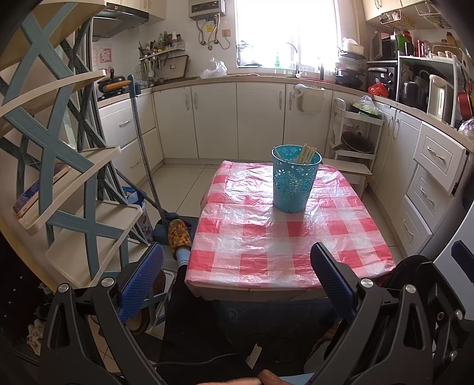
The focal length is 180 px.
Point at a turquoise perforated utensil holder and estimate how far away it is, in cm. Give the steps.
Location: (294, 181)
Edges: (272, 179), (315, 178)
Size in the image = √((315 - 272)² + (179 - 178)²) = 43 px
Real size ≈ 11.1 cm
Distance = focal length × real size / size in the image = 180 × 11.1 / 43 = 46.5 cm
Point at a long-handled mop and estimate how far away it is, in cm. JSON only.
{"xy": [145, 154], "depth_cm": 62.2}
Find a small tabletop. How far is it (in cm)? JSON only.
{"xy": [284, 246], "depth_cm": 39.8}
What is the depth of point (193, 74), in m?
1.631
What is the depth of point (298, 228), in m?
0.445
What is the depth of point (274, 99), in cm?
122.2
